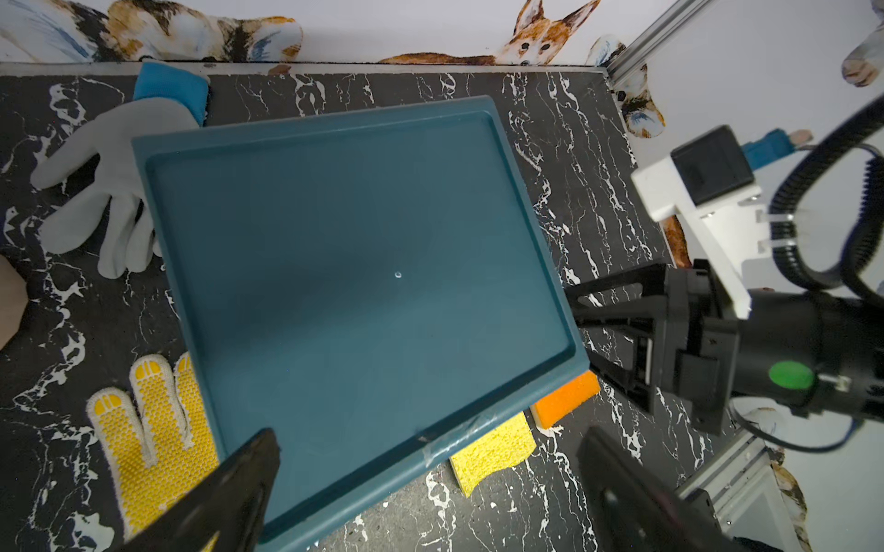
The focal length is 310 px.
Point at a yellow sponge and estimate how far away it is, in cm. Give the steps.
Position in the image: (508, 445)
Edge pixels: (456, 478), (530, 431)
Size in the image = sqrt((530 - 456)^2 + (478 - 431)^2) = 88 px
Actual size: about 10.9 cm
Distance = focal length * actual size / size in the image = 310 * 10.9 / 88 = 38.4 cm
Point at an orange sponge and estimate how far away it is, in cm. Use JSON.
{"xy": [557, 405], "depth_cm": 42.2}
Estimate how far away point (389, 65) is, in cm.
45.8
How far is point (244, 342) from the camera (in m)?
0.14
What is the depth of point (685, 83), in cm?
58.5
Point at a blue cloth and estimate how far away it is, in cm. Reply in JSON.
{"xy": [164, 81], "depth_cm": 32.8}
